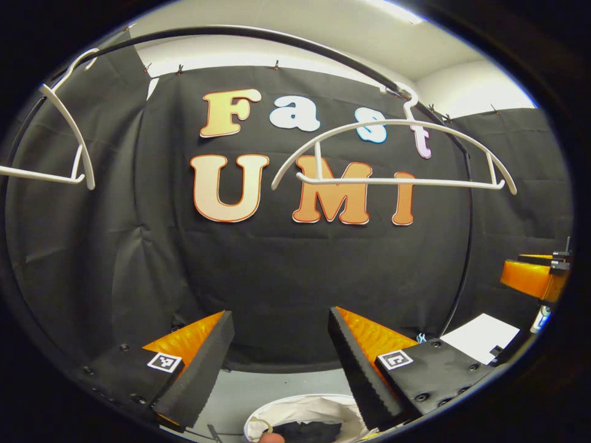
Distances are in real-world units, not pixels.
From the spot at pixel x=191, y=316 to the spot at pixel x=396, y=285 it is 43.0 inches.
Measured from the camera, the spot at pixel x=329, y=278 is 34.2 inches away.
In this photo, of the spot at pixel x=346, y=138 and the spot at pixel x=139, y=181, the more distant one is the spot at pixel x=346, y=138.
Of the spot at pixel x=191, y=316 and the spot at pixel x=446, y=243, the more distant from the viewpoint is the spot at pixel x=446, y=243.
